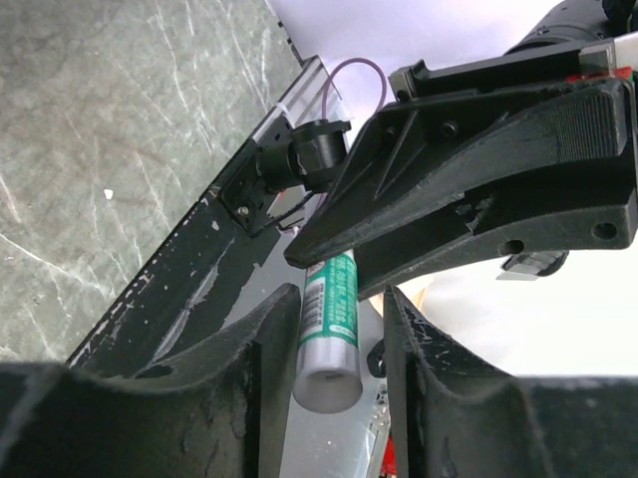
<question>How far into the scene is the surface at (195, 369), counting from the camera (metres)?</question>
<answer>about 0.078 m</answer>
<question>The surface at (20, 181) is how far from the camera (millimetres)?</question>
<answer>about 377 mm</answer>
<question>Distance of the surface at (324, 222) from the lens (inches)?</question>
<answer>about 6.6 in</answer>
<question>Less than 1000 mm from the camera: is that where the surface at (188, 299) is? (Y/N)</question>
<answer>Y</answer>
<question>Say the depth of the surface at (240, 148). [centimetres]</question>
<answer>about 59.6 cm</answer>
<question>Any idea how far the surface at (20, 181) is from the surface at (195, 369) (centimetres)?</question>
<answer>about 37.9 cm</answer>
